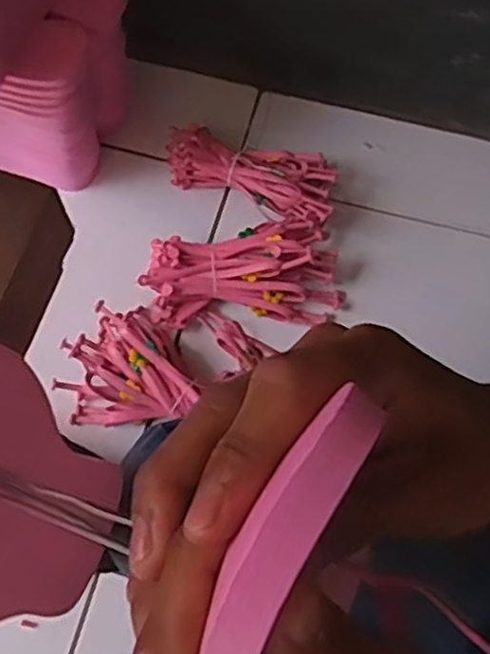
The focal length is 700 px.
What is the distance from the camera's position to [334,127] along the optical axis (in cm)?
88.1

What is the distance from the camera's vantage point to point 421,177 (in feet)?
2.787

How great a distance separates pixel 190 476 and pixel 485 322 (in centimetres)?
67.6

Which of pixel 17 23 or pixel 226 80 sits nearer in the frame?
pixel 17 23

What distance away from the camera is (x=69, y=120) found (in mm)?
714

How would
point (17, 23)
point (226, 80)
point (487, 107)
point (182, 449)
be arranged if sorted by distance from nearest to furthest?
1. point (182, 449)
2. point (17, 23)
3. point (487, 107)
4. point (226, 80)

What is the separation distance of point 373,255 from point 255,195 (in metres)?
0.158

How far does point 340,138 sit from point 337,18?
0.567 feet

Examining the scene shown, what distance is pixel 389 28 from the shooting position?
0.729 metres

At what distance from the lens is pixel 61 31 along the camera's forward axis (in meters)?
0.675

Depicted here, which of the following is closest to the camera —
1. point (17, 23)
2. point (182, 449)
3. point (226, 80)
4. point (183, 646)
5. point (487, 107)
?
point (183, 646)

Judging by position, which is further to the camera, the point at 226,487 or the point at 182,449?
the point at 182,449

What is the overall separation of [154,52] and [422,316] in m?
0.476

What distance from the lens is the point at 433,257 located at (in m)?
0.828

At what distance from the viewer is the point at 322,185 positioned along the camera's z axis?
805 millimetres

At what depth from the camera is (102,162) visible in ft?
2.846

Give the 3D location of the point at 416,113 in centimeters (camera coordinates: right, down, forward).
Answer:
(21.4, -26.8, 84.6)

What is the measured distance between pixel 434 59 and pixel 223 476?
0.698 meters

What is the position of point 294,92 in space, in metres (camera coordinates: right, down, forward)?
(0.064, -0.306, 0.879)

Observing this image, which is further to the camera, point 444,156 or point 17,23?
point 444,156

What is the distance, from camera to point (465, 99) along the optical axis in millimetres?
794

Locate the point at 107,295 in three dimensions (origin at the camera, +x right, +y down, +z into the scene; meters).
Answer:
(-0.163, -0.040, 0.826)

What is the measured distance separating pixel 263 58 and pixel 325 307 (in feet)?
1.054
